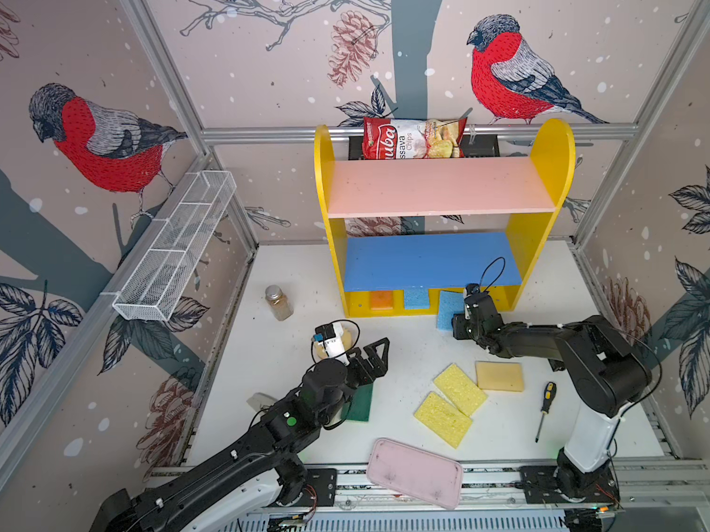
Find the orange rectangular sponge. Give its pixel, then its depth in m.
(380, 301), 1.045 m
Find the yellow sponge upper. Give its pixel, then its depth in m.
(455, 383), 0.888 m
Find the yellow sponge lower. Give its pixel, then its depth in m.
(447, 421), 0.827 m
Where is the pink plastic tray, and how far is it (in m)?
(392, 465), 0.752 m
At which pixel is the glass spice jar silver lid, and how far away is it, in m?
(281, 306), 0.983 m
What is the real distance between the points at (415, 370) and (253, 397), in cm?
41.7
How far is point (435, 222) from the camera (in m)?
1.23
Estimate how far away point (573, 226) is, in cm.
122.4
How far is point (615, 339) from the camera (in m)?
0.53
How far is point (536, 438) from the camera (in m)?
0.81
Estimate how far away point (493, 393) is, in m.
0.88
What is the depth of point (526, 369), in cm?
92.3
